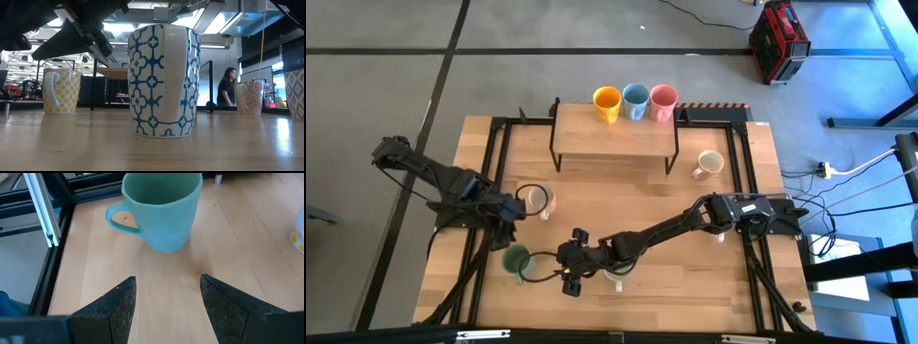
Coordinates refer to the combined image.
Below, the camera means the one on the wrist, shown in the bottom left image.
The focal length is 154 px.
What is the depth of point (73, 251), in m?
0.264
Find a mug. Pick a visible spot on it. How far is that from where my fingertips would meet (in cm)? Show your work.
Where the fingertips would meet: pixel (166, 284), depth ≈ 10.9 cm
Mug: pixel (162, 211), depth ≈ 15.7 cm
Ahead = object depth - fingertip depth = 15.7 - 10.9 = 4.8 cm
Right of the fingertips ≈ 0.0 cm
Down from the fingertips ≈ -6.7 cm
Distance = sqrt(ahead^2 + right^2 + down^2) = sqrt(4.8^2 + 0.0^2 + (-6.7)^2) = 8.2 cm
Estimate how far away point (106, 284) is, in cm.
22.1
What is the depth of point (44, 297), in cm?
21.9
